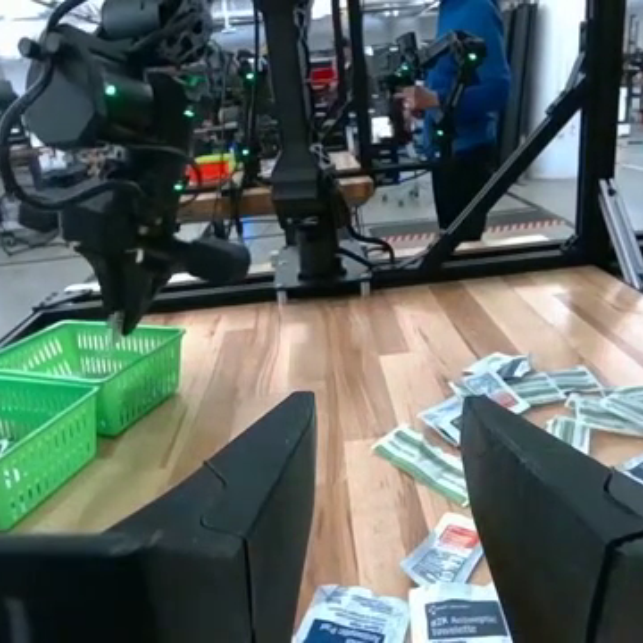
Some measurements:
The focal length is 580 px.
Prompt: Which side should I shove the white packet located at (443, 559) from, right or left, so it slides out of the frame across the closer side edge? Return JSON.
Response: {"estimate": "left"}

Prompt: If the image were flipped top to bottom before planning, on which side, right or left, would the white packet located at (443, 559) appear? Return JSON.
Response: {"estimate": "right"}

